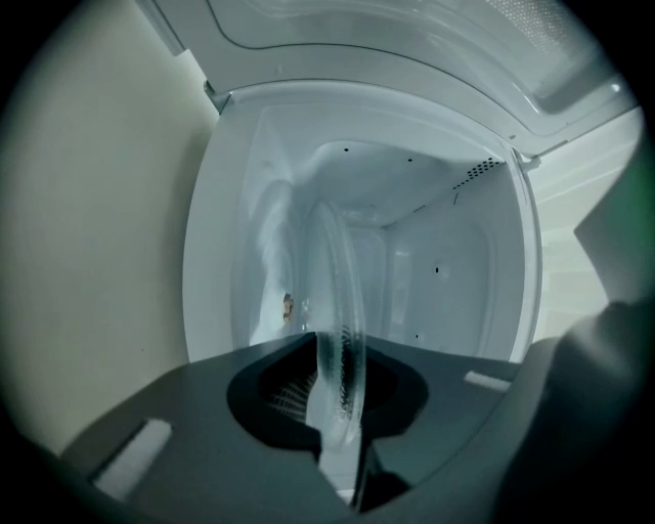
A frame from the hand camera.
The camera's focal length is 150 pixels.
Question: The white microwave at (450,267) — depth? No need to be exact.
Answer: Roughly 149 mm.

Question: The spot at pixel (451,217) — depth? No need to be exact.
Answer: Roughly 136 mm.

Question: The spot at pixel (364,185) — depth? No need to be exact.
Answer: Roughly 183 mm.

